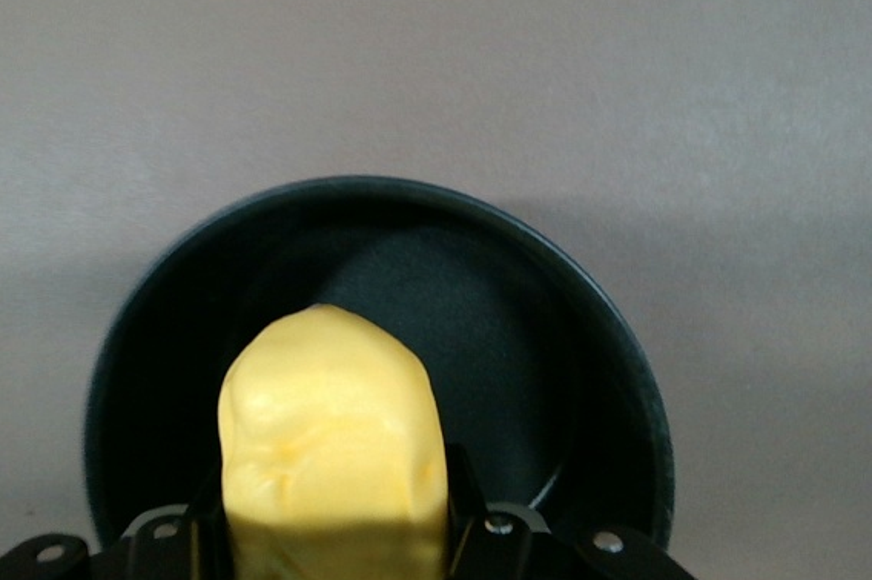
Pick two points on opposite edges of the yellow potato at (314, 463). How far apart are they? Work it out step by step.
Physical span ≈ 4.8 cm
Edge pixels: (223, 463), (445, 463)
Span in the image = 445 − 223 = 222 px
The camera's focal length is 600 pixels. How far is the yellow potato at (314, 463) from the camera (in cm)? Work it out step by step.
Depth = focal length × physical span / span in the image = 600 × 4.8 / 222 = 13.0 cm
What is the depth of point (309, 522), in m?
0.121
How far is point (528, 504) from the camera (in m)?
0.235
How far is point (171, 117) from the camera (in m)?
0.255
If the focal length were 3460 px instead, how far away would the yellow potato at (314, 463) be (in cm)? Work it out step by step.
Depth = focal length × physical span / span in the image = 3460 × 4.8 / 222 = 74.8 cm
